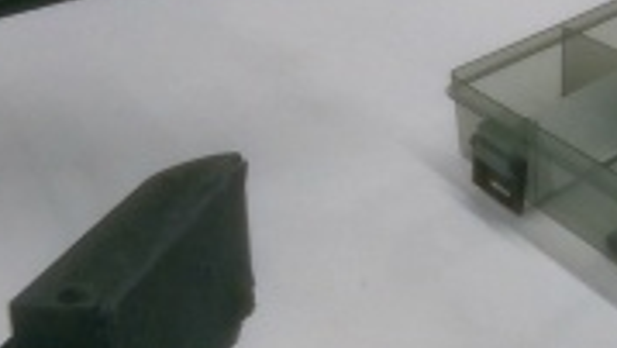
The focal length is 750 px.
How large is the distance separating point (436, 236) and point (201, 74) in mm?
188

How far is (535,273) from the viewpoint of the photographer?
256 millimetres

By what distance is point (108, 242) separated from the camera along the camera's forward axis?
0.067 metres

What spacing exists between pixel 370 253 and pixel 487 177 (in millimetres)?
55

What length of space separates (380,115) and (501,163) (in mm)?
97

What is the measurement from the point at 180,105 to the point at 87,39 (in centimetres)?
11.1

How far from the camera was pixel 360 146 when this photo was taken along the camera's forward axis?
339 millimetres

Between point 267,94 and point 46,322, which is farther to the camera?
point 267,94

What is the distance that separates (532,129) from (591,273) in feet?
0.180

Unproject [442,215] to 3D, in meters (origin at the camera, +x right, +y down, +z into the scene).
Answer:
(0.053, 0.016, 0.290)

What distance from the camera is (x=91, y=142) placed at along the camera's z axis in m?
0.379

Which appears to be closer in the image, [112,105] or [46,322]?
[46,322]

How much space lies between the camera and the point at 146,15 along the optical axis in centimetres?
49.1

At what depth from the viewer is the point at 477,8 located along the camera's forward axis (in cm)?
43.2

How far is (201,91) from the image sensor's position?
404 millimetres

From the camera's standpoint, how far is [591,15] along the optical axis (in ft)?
1.044

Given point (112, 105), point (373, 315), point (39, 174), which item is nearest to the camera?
point (373, 315)

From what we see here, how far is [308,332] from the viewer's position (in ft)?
0.843

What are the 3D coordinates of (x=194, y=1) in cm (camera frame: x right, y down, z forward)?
(-7.0, -11.1, 49.8)

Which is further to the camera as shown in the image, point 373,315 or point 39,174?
point 39,174

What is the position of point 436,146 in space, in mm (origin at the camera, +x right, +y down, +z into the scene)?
(57, -12, 329)

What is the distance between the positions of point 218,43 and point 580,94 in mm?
238

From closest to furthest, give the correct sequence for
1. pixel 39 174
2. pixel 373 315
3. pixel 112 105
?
1. pixel 373 315
2. pixel 39 174
3. pixel 112 105
